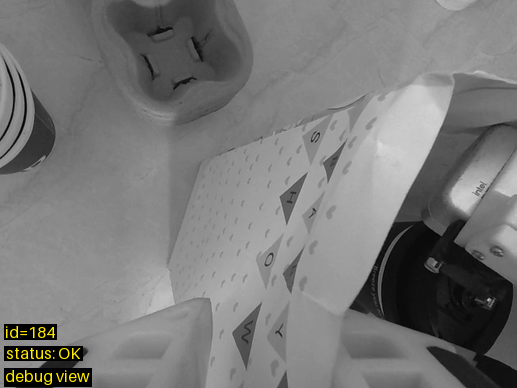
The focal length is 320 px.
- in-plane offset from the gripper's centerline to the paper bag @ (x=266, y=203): 0.4 cm to the right and 1.5 cm up
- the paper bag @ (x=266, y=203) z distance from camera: 12.4 cm
